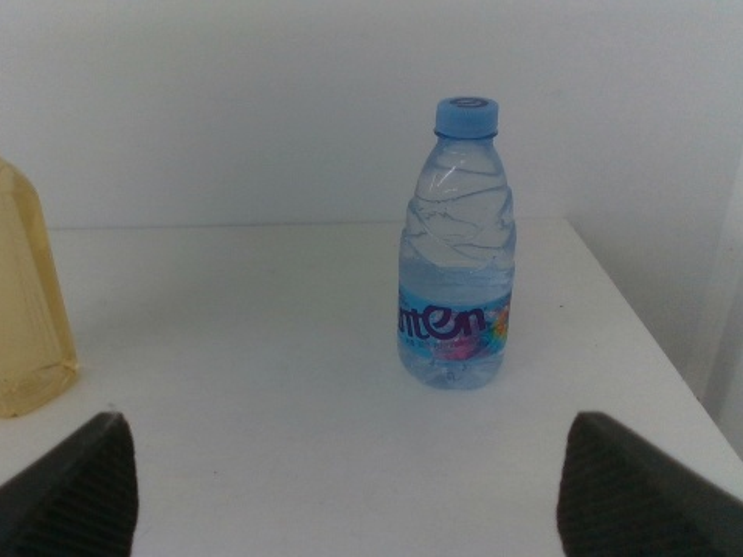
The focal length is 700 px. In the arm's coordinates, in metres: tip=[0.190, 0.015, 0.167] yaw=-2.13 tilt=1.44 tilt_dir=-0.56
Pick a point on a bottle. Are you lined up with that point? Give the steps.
Bottle: at (458, 233)
Going straight down, the gripper lands: below the image
Error right in the image: about 0.069 m
Error up in the image: about 0.245 m
Image right, in the arm's axes = (cos(yaw), sin(yaw)) = (cos(-2.13), sin(-2.13)) = (-0.531, -0.848)
Image up, in the arm's axes = (-sin(yaw), cos(yaw)) = (0.848, -0.531)
Move = error right * image right + error up * image up = 0.069 * (-0.531, -0.848) + 0.245 * (0.848, -0.531) = (0.171, -0.189) m
Goal = tip + move = (0.190, 0.015) + (0.171, -0.189) = (0.361, -0.174) m
Length of the move = sqrt(0.171^2 + (-0.189)^2) = 0.255 m
Lined up (within 0.02 m)? 0.255 >= 0.02, so no
